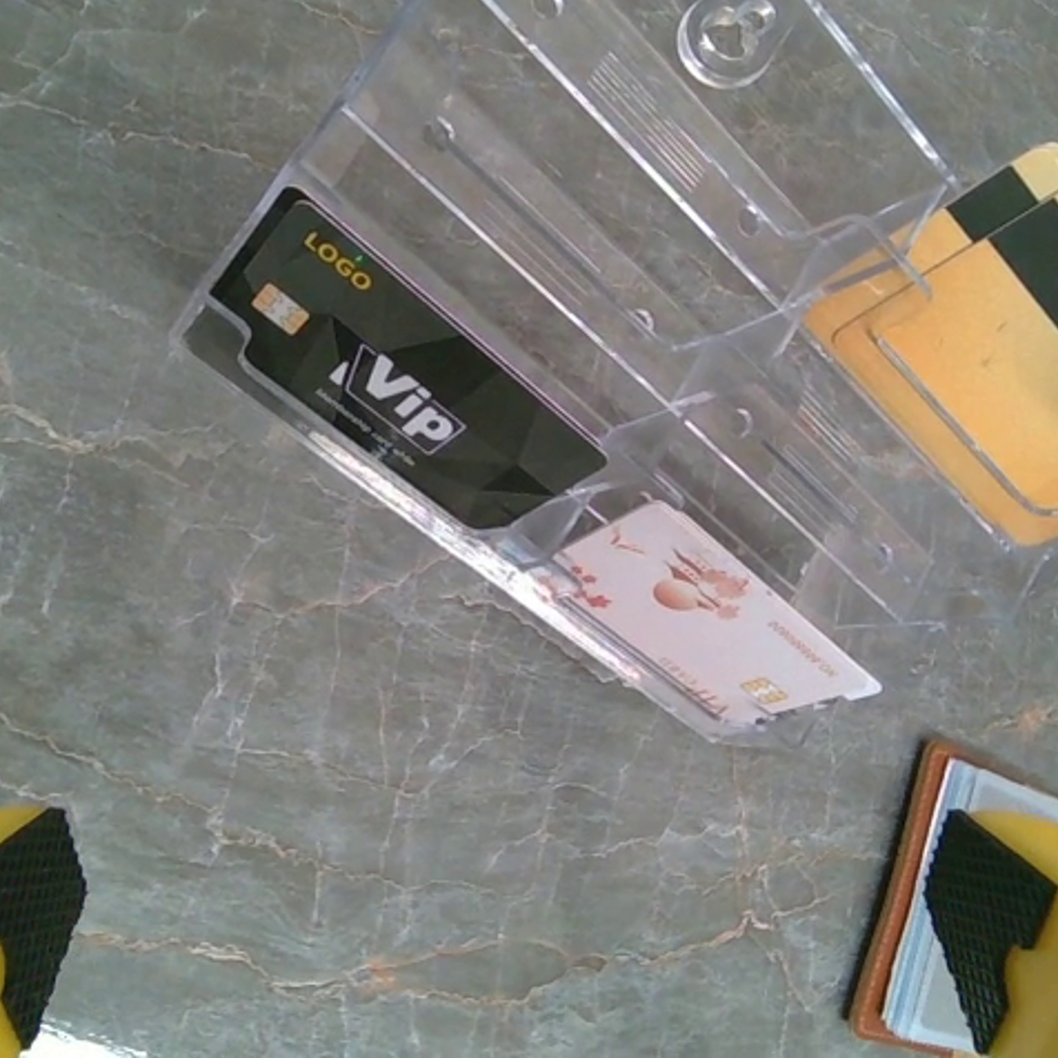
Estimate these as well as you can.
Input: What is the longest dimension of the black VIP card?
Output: Around 86 millimeters.
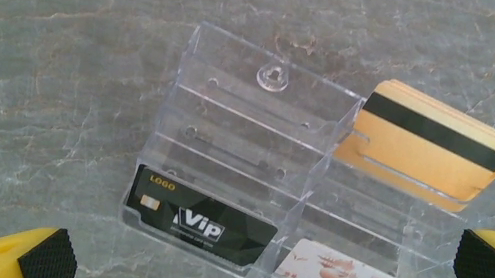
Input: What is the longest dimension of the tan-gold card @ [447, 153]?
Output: Around 87 millimeters.
